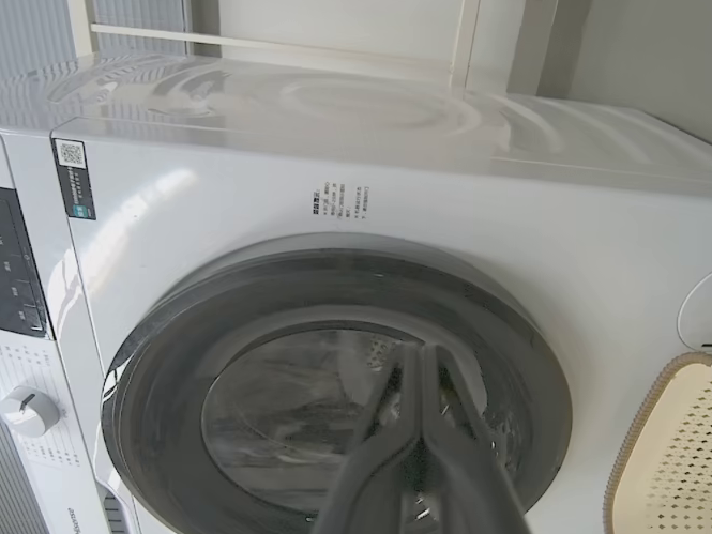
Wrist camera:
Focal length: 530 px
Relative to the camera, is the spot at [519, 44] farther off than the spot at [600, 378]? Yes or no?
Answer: yes
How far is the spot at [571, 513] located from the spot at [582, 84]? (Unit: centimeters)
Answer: 76
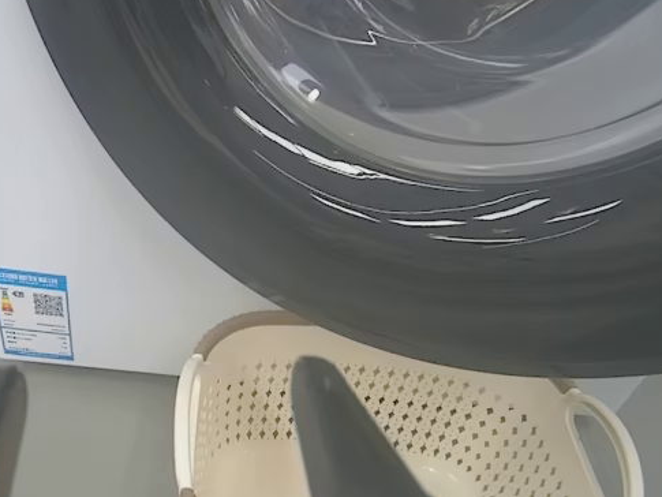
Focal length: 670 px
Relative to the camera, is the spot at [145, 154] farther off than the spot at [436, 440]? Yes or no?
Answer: no
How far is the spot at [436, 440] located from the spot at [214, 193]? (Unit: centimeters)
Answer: 31
